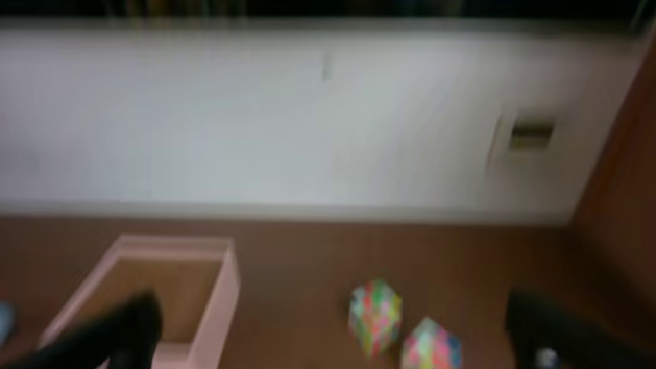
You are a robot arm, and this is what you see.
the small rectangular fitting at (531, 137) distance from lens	68.4 cm
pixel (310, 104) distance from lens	65.4 cm
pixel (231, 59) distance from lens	61.1 cm
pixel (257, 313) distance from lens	55.1 cm
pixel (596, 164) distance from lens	70.7 cm
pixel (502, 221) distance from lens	76.7 cm
